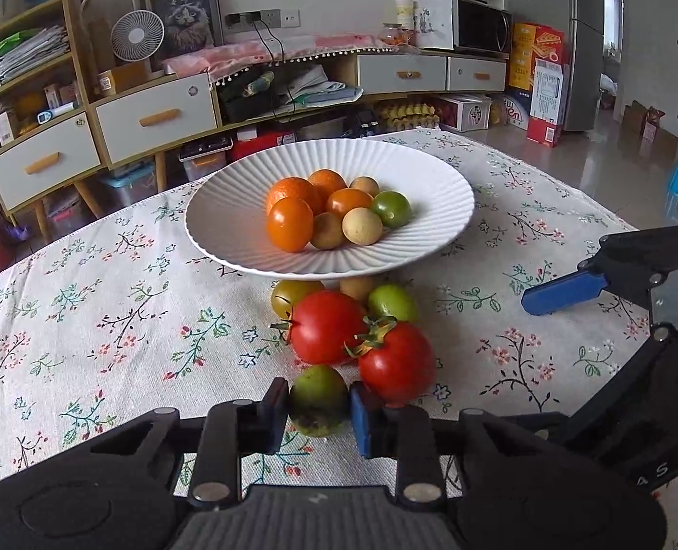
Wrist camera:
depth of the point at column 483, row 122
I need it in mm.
About 1619 millimetres.
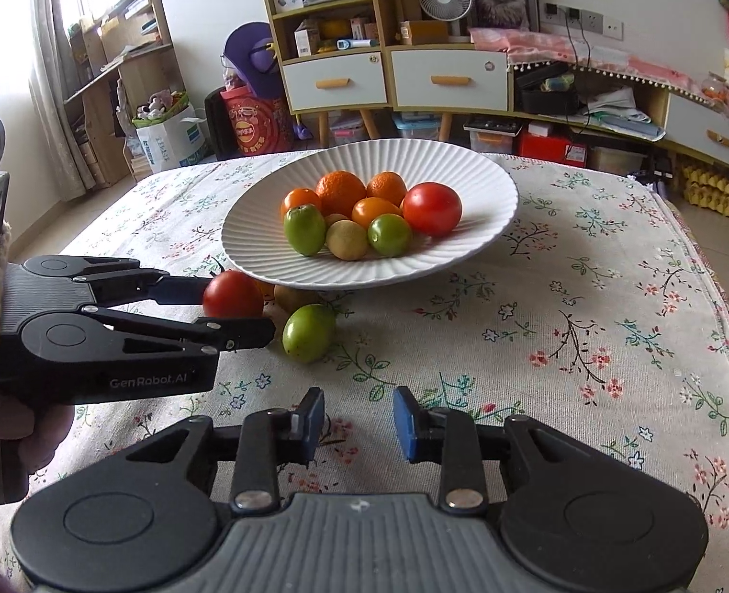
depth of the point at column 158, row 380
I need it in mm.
About 116 millimetres.
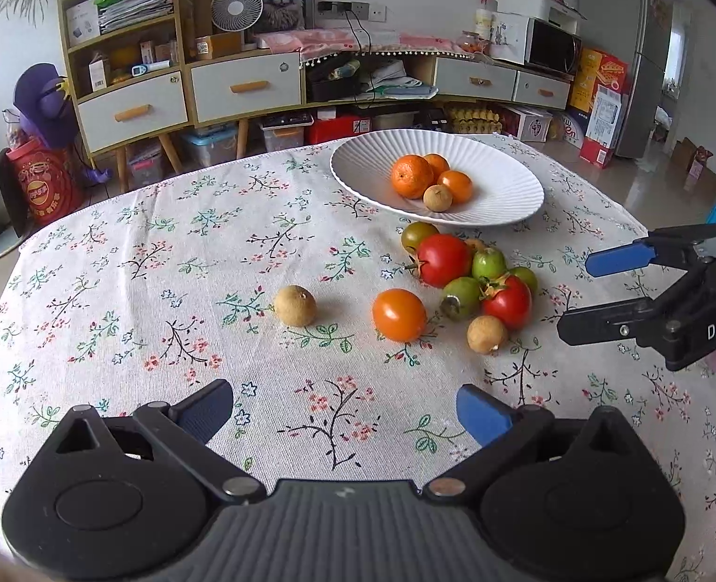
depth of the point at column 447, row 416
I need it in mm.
About 178 millimetres.
